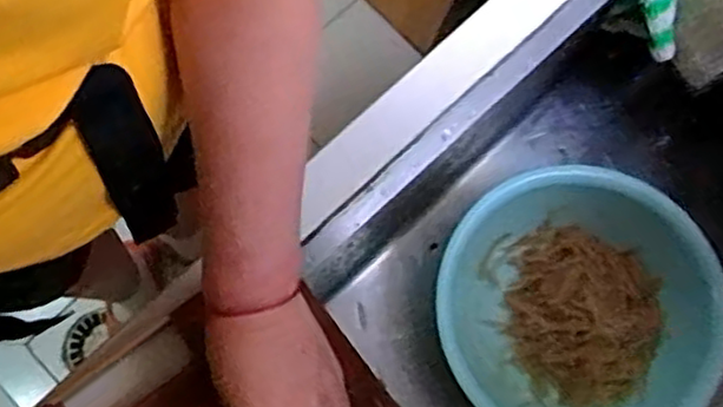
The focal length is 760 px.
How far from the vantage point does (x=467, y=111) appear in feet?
1.856

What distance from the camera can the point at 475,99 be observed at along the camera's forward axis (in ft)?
1.869

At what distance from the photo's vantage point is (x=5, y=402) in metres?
1.182

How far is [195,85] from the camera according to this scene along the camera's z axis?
36.4 centimetres

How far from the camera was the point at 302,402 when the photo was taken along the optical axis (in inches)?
15.69

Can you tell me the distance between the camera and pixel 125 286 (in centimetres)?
110.7

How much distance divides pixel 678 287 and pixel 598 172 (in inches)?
4.86

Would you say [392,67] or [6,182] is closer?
[6,182]

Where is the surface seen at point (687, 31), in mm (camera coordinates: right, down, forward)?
(257, -136, 624)

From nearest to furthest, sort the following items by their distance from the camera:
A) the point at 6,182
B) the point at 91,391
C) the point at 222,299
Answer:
1. the point at 6,182
2. the point at 222,299
3. the point at 91,391

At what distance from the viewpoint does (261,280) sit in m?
0.398

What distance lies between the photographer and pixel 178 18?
1.154 ft

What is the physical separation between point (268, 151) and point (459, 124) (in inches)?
8.97

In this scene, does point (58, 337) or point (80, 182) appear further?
point (58, 337)

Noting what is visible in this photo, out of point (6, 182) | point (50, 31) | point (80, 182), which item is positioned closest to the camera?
point (50, 31)

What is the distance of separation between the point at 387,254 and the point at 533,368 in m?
0.177

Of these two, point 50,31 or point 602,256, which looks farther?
point 602,256

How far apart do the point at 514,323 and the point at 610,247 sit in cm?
11.5

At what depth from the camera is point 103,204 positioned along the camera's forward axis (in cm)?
39.3

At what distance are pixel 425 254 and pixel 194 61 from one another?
44.4 centimetres

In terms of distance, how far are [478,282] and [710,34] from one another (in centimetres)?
29.1

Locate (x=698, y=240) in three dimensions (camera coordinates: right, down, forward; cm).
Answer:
(29.5, 3.2, 68.6)

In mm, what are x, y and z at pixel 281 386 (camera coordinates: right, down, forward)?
(-42, 96, 397)
